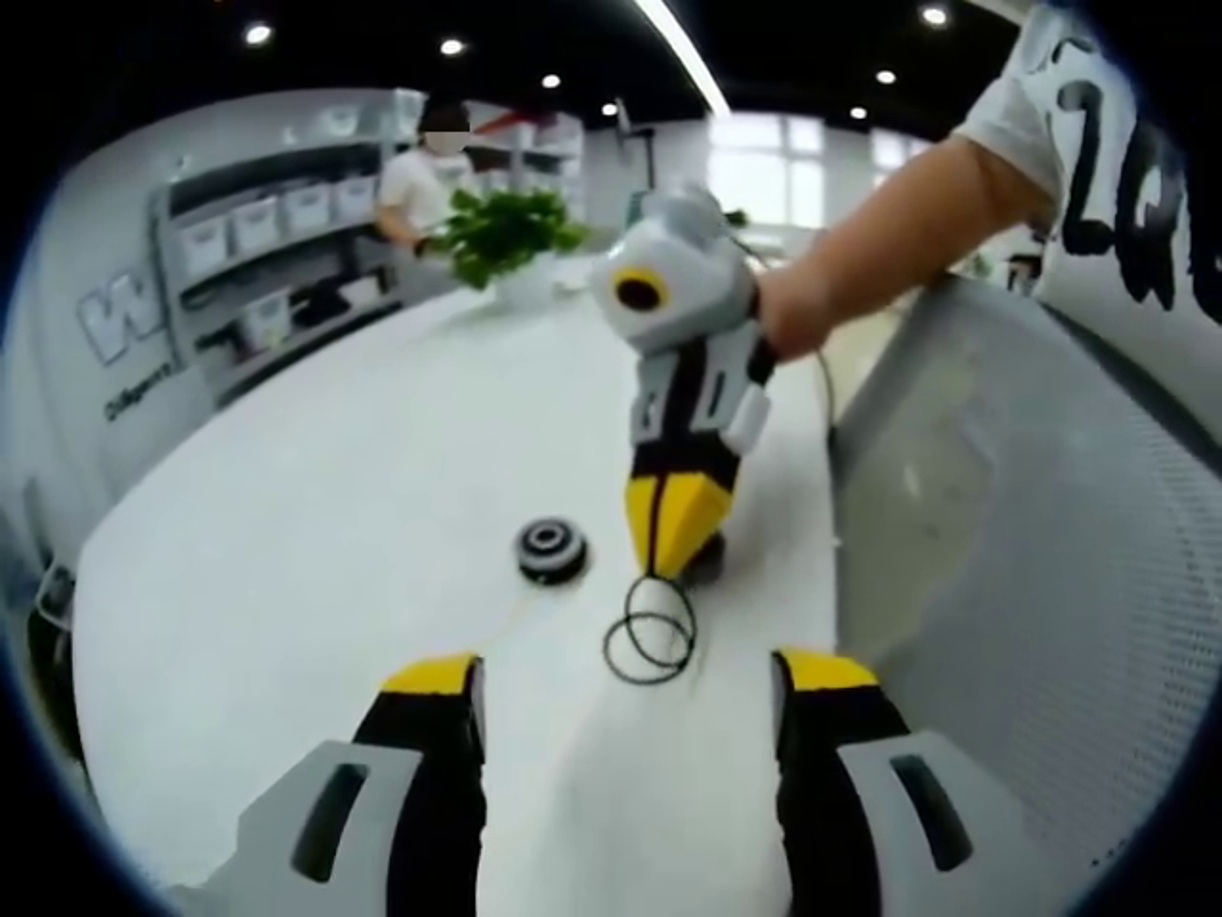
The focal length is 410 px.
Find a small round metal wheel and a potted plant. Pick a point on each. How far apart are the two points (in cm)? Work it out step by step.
Small round metal wheel: at (548, 549), depth ≈ 22.6 cm
Potted plant: at (503, 237), depth ≈ 71.2 cm
Offset across the image ≈ 55.9 cm
Depth offset = 71.2 − 22.6 = 48.6 cm
Straight-line distance = √(offset across the image² + depth offset²) = √(55.9² + 48.6²) = 74.1 cm
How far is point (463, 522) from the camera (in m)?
0.277
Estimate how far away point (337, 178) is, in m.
1.563
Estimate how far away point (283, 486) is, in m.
0.332
